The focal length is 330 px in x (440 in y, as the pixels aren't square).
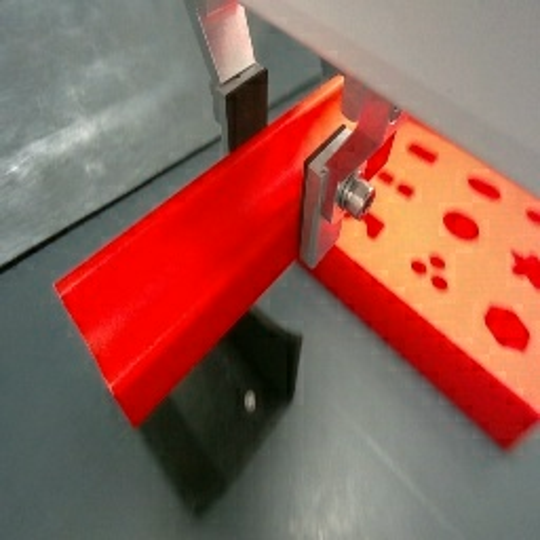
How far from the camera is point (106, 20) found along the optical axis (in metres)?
0.42

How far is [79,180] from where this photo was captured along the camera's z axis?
388 mm

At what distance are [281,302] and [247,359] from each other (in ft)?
0.21

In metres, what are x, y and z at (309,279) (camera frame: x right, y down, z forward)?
(0.049, 0.008, 0.358)

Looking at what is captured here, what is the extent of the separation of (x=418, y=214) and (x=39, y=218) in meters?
0.41

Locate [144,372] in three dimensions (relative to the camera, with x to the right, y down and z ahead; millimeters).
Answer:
(-39, 25, 108)

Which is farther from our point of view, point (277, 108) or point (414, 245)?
point (277, 108)

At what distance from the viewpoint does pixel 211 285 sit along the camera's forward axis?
0.393ft

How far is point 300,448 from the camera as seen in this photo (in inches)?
10.43

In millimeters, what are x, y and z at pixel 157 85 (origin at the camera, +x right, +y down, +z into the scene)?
(-146, -189, 446)

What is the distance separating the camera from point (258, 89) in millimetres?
155

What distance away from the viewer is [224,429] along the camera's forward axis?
0.876 ft

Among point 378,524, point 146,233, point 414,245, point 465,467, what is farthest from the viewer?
point 414,245

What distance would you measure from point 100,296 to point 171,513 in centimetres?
18.3

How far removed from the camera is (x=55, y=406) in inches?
10.88

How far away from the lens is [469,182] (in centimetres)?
37.4

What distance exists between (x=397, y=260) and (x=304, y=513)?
0.18 meters

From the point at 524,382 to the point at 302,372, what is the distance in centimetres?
17.0

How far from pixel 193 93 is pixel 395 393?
394 mm

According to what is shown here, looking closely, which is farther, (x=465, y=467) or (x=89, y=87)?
(x=89, y=87)

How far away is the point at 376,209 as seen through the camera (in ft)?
1.13

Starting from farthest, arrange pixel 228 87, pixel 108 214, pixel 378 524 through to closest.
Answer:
1. pixel 108 214
2. pixel 378 524
3. pixel 228 87

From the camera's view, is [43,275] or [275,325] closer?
[275,325]
